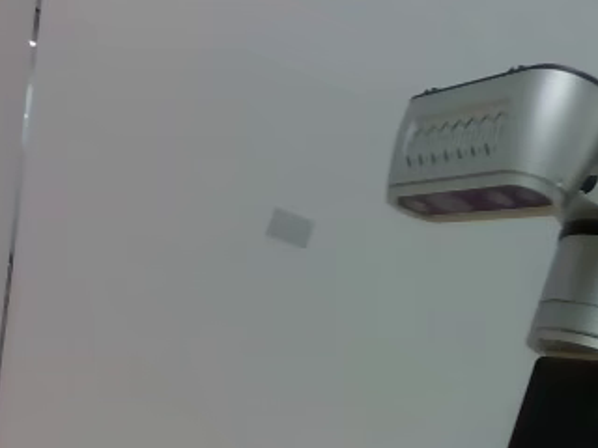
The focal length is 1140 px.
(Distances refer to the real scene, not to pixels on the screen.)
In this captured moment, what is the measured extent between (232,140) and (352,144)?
8.3cm

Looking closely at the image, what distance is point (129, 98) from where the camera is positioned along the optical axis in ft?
2.630

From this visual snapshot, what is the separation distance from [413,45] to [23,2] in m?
0.269

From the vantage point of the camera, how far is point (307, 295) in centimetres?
77.3

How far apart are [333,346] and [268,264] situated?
0.237 feet

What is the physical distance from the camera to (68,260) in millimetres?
810

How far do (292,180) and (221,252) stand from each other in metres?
0.071

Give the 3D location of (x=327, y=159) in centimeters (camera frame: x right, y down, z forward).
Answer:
(2.0, -4.3, 77.2)

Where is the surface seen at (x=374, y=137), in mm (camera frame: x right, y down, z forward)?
(51, -58, 766)

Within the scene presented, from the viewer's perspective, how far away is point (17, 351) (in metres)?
0.816

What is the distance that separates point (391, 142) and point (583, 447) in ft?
1.086

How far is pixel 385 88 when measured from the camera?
30.12 inches

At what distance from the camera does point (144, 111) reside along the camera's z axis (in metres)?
0.799

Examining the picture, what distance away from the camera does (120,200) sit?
2.633 feet

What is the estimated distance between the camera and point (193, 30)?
793mm

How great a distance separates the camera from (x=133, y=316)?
799 mm

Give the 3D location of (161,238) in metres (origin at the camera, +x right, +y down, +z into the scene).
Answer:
(-0.095, 0.010, 0.796)

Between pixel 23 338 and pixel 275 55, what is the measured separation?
0.268 metres
